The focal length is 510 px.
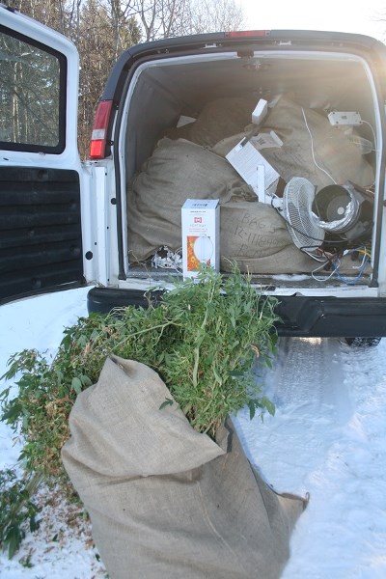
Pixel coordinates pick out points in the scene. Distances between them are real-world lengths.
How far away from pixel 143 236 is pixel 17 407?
1794 mm

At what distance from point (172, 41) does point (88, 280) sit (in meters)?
1.58

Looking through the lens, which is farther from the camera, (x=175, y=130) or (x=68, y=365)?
(x=175, y=130)

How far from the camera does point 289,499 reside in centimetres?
222

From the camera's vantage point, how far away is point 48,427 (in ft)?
7.13

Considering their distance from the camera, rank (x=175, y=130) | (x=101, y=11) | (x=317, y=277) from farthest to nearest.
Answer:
1. (x=101, y=11)
2. (x=175, y=130)
3. (x=317, y=277)

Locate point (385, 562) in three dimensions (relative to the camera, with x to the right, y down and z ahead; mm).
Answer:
(744, 1053, 1963)

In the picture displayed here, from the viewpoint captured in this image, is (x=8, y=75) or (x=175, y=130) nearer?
(x=8, y=75)

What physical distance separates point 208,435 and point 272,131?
308 centimetres

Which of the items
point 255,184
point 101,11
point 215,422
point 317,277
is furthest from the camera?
point 101,11

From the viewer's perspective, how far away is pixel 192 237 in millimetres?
3256

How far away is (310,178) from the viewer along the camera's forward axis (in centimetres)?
405

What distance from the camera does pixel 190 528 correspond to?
181cm

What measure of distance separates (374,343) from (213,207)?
179cm

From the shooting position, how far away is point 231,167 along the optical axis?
4.22 m

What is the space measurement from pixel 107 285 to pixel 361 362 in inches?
80.8

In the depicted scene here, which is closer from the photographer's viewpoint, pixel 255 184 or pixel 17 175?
pixel 17 175

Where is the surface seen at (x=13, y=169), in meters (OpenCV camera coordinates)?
(-0.98, -0.66, 2.78)

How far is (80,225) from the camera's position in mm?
3254

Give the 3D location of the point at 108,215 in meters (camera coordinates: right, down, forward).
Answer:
(-0.55, -0.48, 3.33)

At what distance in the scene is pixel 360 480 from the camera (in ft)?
8.07

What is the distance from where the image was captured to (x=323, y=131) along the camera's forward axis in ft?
13.8

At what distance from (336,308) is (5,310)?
348 centimetres
